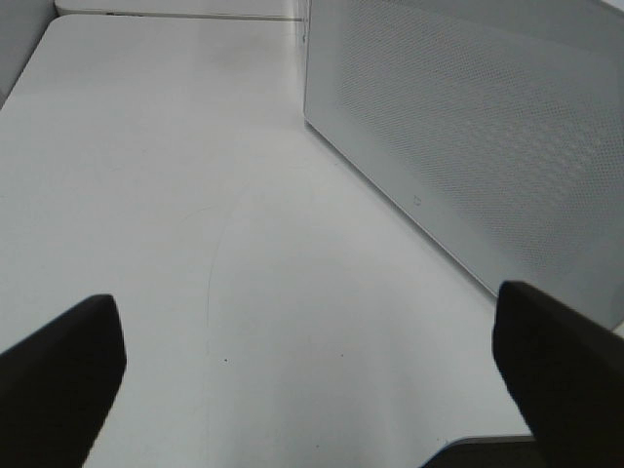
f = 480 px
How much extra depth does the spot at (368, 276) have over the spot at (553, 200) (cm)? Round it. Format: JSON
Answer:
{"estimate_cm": 11}
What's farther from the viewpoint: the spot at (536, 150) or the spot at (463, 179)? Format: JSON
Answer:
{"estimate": "spot at (463, 179)"}
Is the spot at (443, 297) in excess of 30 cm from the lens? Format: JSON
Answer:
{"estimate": true}
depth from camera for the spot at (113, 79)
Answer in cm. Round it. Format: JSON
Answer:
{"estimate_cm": 60}
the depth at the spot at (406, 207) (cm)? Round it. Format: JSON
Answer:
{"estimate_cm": 46}
